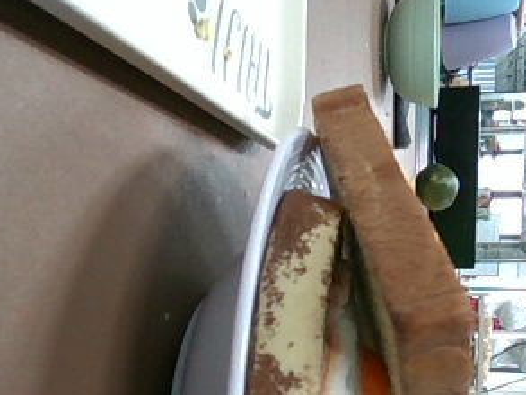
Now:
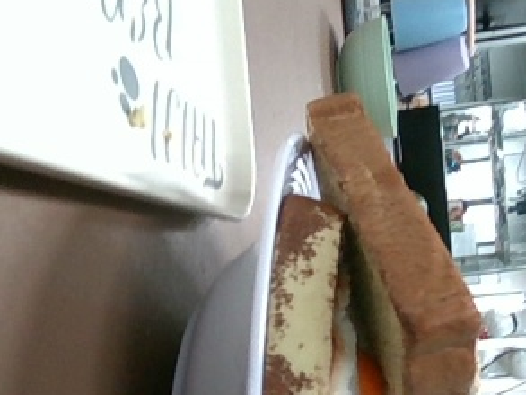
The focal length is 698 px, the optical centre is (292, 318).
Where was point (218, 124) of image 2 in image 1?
[272, 56]
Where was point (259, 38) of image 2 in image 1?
out of view
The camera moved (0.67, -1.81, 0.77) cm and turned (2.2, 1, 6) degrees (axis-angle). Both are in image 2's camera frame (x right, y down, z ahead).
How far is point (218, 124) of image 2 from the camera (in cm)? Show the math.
Same point in image 1: (272, 56)
Lens distortion: small
Without the rotation = (272, 56) rotated by (-2.2, -1, -6) degrees = (235, 90)
Parallax in y = 90 - 124 = -34 px
Pixels from centre = 90 - 318 = -228 px
Depth = (focal length * move down - pixels from centre * move ahead) / parallax = (698 * (-1.81) - (-228) * 0.77) / (-34) = (-1263.38 - (-175.56)) / (-34) = -1087.82 / (-34) = 32.0 cm
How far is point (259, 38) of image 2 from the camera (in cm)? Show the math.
Same point in image 1: out of view, so can't triangulate
Estimated depth ≈ 41.7 cm
